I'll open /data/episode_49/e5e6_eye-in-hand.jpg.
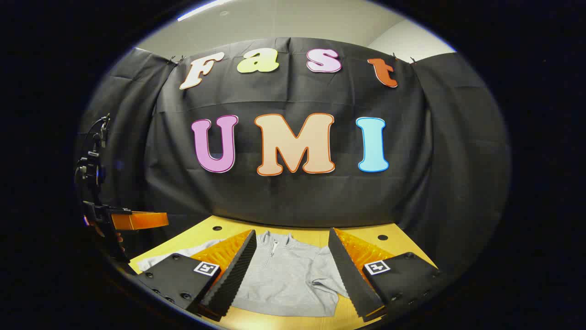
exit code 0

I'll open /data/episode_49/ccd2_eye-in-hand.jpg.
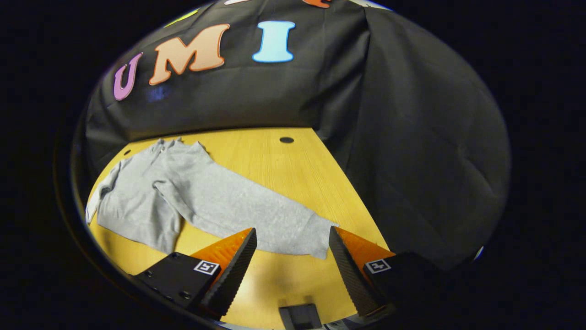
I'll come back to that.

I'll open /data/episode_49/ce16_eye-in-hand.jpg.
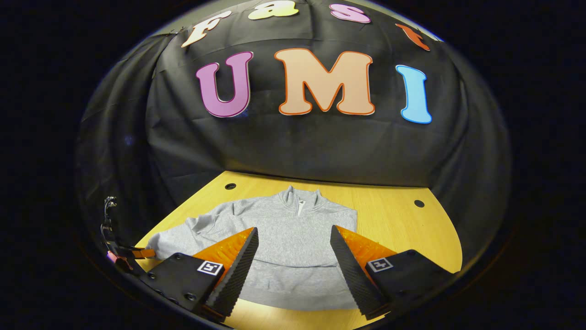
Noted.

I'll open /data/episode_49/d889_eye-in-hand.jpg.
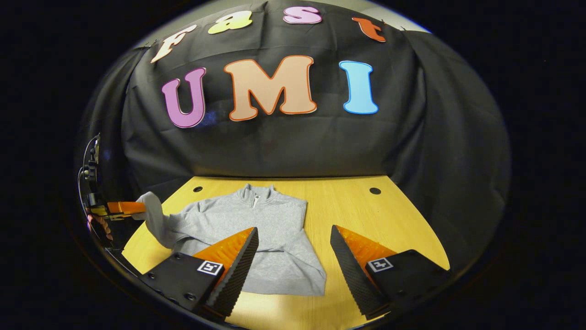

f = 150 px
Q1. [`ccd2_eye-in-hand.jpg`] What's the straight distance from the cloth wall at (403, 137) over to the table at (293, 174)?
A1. roughly 51.6 cm

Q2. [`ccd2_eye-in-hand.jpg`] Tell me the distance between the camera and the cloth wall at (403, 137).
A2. roughly 49.4 cm

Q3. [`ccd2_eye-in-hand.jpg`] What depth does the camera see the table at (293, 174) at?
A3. roughly 39.8 cm

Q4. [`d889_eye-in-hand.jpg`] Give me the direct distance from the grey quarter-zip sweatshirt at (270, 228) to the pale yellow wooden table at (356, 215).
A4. roughly 30.1 cm

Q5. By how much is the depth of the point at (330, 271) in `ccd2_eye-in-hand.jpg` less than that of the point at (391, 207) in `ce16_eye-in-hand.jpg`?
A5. 28.2 cm

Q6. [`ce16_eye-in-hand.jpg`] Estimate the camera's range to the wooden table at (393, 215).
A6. roughly 42.7 cm

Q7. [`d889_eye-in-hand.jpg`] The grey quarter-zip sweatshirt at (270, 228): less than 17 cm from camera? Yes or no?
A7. no

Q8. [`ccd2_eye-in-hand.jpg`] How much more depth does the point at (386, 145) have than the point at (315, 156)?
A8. roughly 10.5 cm

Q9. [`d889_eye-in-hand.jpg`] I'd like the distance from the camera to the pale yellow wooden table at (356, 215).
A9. roughly 46.3 cm

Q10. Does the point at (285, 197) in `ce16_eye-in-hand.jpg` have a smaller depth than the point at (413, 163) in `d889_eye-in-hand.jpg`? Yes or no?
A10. yes

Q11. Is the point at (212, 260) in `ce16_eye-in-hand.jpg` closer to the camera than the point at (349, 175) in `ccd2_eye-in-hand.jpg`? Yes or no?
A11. yes

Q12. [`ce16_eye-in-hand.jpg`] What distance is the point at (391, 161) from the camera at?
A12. roughly 54.1 cm

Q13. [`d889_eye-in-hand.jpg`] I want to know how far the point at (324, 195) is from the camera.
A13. roughly 59.3 cm

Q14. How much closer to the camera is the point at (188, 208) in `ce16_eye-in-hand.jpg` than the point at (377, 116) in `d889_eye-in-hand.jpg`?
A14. 12.3 cm

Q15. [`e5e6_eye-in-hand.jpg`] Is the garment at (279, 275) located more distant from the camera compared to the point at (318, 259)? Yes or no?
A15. no

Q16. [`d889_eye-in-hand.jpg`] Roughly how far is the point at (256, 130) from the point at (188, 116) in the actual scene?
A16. roughly 35.2 cm

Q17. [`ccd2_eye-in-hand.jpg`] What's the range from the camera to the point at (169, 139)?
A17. roughly 51.2 cm

